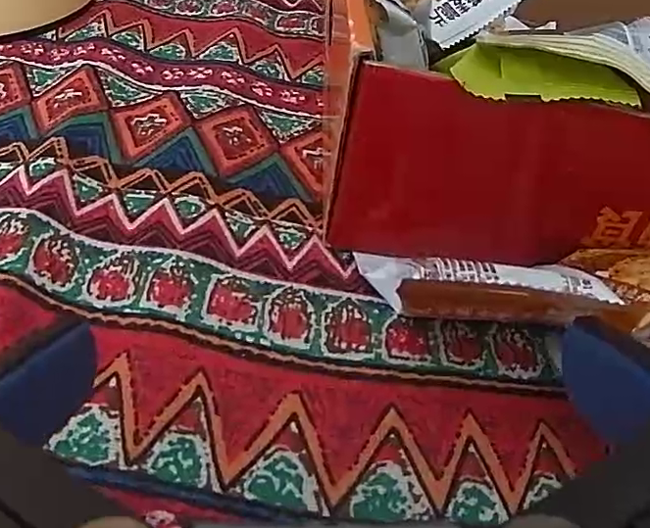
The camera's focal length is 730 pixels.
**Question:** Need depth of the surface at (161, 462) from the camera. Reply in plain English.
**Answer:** Its depth is about 16.9 cm.

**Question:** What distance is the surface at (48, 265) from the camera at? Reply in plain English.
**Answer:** Roughly 20.7 cm from the viewpoint.

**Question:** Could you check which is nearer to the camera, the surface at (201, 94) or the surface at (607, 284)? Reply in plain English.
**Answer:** The surface at (607, 284) is closest.

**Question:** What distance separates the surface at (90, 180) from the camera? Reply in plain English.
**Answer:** Roughly 24.3 cm.

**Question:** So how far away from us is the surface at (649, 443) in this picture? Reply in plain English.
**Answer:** It's roughly 7.8 cm from the lens.

